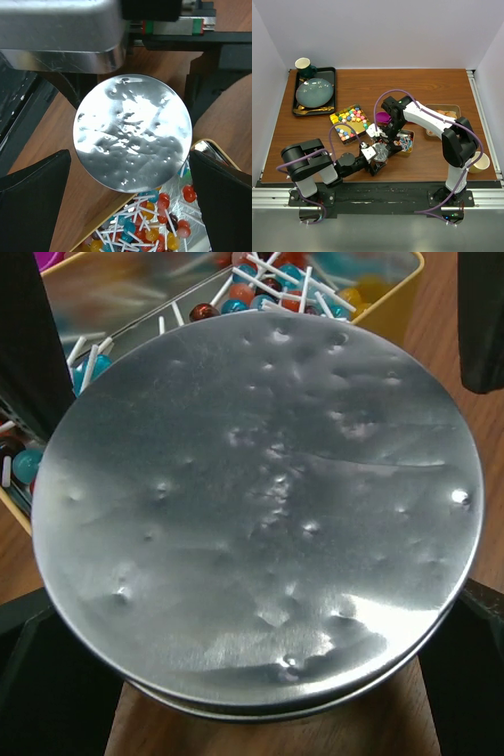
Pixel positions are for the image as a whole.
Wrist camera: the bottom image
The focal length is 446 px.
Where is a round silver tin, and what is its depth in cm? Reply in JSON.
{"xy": [260, 515], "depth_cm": 7.8}
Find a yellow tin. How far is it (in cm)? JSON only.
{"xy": [397, 298], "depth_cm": 18.8}
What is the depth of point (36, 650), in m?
0.08
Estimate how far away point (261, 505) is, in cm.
7.9
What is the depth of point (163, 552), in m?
0.07
